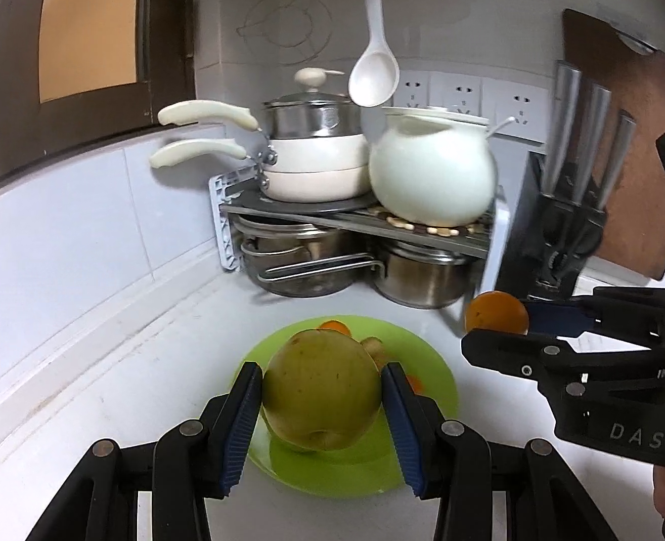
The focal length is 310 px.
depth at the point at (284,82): 0.451 m
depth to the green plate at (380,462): 0.218 m
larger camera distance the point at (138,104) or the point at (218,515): the point at (138,104)
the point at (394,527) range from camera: 0.174 m
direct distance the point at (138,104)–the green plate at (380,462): 0.556 m
